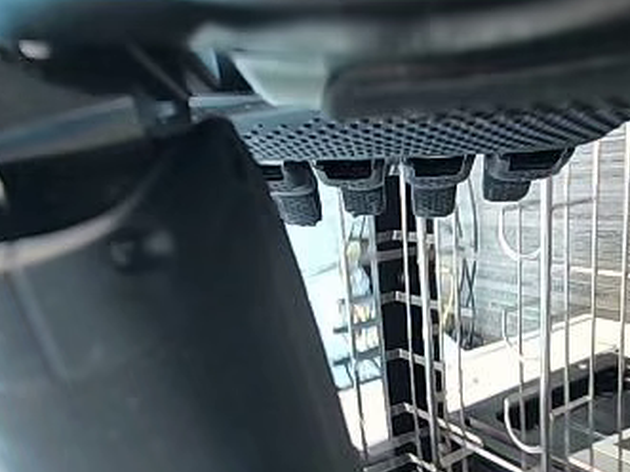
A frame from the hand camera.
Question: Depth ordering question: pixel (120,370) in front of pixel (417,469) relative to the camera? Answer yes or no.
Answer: Yes

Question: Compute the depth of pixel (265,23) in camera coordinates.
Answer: 4.9 cm

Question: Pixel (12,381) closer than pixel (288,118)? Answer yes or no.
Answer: Yes

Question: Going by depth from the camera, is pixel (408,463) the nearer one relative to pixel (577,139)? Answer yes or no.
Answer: No

